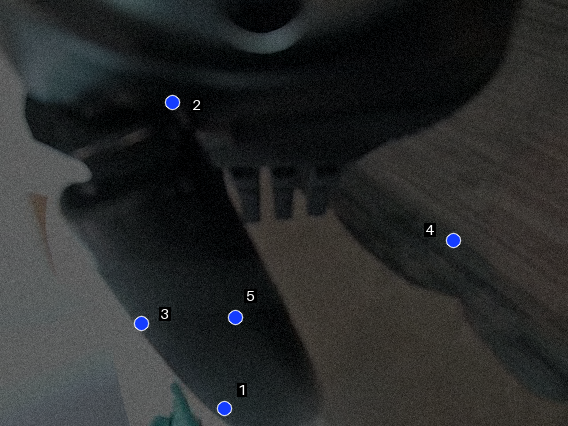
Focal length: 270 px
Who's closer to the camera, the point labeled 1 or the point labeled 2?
the point labeled 2
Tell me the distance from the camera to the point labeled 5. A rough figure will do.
71 millimetres
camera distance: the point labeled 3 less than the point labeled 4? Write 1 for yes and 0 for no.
1
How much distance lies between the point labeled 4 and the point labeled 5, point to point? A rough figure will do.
759 millimetres
